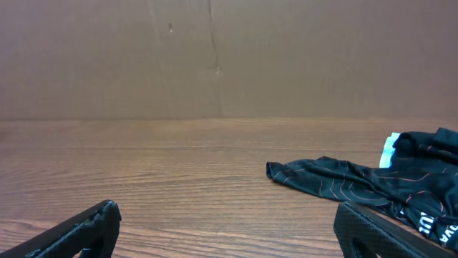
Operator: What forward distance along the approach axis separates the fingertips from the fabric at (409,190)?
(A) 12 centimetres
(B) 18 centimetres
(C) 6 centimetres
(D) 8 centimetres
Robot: (B) 18 centimetres
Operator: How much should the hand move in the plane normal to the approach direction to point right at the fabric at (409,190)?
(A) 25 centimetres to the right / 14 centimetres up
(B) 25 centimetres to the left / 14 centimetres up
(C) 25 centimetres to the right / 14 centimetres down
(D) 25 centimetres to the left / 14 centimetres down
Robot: (C) 25 centimetres to the right / 14 centimetres down
